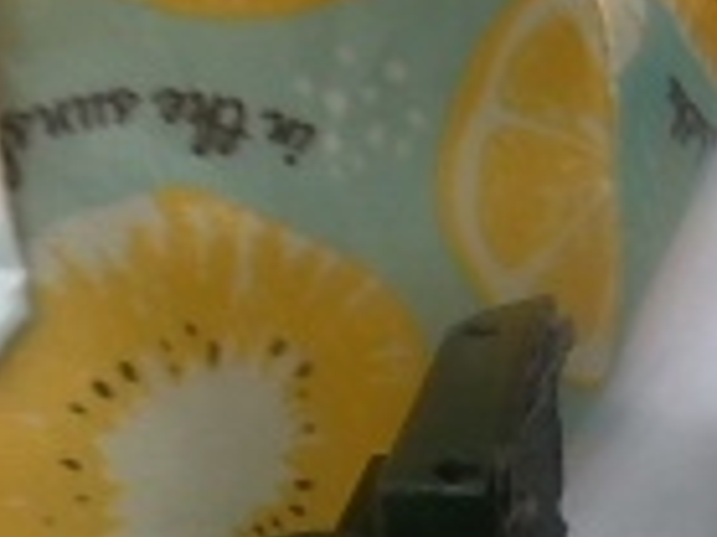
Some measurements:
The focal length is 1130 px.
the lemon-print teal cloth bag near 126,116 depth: 103 millimeters.
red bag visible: No.
